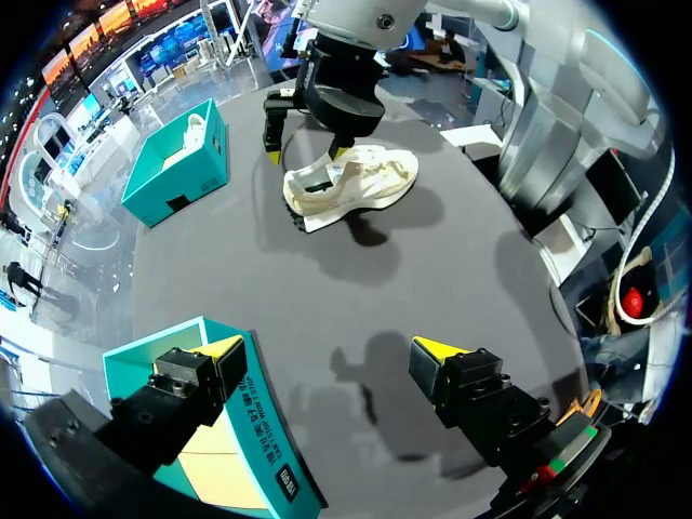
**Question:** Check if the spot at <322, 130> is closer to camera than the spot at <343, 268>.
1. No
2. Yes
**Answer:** 1

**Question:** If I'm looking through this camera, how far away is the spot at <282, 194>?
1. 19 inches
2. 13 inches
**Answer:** 1

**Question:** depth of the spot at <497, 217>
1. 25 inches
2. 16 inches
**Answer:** 2

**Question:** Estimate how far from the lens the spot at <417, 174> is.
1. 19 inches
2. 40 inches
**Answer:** 1

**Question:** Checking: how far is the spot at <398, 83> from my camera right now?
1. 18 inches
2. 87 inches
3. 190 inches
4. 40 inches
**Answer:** 2

